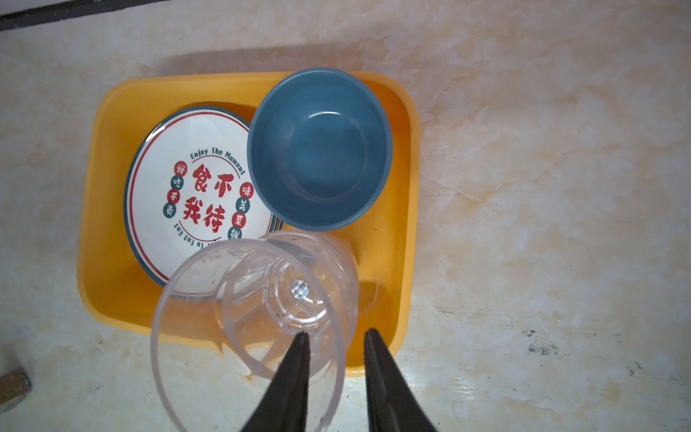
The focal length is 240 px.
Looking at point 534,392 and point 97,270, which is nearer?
point 534,392

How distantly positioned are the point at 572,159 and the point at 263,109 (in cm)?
30.2

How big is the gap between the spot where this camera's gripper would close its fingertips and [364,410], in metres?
0.24

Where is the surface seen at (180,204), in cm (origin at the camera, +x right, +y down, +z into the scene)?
(-18.9, -0.1, 29.5)

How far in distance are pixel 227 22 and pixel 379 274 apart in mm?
368

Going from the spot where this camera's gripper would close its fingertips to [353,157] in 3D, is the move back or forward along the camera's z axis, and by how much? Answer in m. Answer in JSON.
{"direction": "forward", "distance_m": 0.123}

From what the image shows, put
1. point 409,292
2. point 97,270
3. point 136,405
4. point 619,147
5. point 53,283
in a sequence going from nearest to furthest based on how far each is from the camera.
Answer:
point 409,292 < point 619,147 < point 97,270 < point 136,405 < point 53,283

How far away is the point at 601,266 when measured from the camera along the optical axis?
0.23 meters

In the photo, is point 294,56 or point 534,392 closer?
point 534,392

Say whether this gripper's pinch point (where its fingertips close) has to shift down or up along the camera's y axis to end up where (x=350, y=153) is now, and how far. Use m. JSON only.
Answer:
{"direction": "up", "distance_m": 0.094}

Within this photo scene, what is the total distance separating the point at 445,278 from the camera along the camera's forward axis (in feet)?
0.85

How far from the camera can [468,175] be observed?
0.856 ft

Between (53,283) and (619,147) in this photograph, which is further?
(53,283)

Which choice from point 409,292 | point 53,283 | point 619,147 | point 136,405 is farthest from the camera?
point 53,283

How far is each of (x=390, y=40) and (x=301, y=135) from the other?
0.549 feet

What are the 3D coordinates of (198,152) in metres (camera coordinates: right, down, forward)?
(-0.167, -0.060, 0.293)

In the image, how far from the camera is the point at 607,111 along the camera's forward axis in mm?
239

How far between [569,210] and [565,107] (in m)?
0.10

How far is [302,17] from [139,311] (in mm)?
378

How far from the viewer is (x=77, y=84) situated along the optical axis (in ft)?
1.23

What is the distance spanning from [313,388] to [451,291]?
0.659 feet

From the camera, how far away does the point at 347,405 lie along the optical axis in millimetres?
273

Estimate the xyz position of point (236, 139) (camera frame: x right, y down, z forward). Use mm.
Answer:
(-113, -70, 274)

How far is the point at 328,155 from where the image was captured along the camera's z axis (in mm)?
223

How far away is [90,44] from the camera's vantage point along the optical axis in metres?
0.37

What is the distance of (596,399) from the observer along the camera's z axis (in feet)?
0.75

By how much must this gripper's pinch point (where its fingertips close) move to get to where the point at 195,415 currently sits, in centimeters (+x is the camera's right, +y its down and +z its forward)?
(-5.4, 2.7, 0.1)
